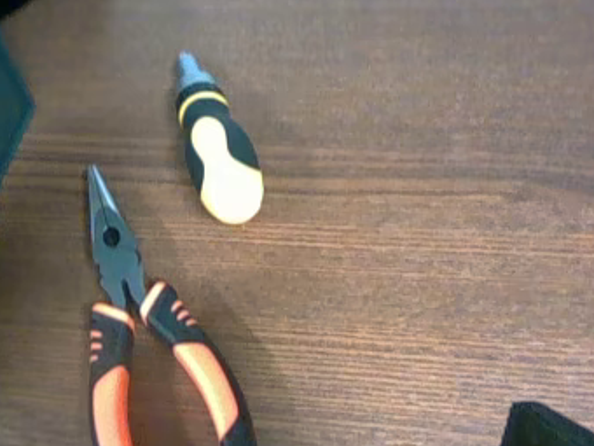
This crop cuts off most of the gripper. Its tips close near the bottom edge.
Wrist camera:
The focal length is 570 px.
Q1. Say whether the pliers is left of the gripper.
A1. Yes.

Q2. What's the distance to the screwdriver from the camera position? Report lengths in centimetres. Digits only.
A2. 23.4

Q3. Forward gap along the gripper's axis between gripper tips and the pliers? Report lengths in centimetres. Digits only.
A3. 10.8

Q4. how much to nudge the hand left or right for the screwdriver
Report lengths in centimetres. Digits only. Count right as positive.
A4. -0.3

